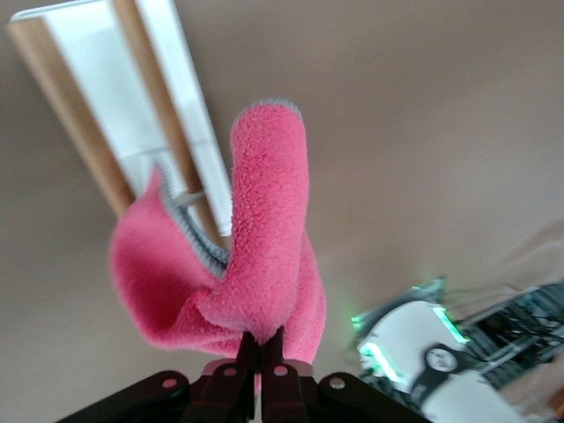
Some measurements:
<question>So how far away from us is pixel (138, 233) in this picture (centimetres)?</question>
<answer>17.0 cm</answer>
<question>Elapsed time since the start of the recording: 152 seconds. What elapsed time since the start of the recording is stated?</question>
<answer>The stated elapsed time is 152 seconds.</answer>
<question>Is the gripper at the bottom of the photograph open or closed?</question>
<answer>The gripper is closed.</answer>
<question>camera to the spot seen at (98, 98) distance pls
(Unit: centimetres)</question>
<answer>27.4 cm</answer>
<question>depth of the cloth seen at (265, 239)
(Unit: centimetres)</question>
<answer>13.7 cm</answer>
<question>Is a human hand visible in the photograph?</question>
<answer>No, none is visible.</answer>
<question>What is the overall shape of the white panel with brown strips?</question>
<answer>The panel is elongated and rectangular.</answer>
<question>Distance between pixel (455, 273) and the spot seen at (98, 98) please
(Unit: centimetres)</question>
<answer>64.7 cm</answer>
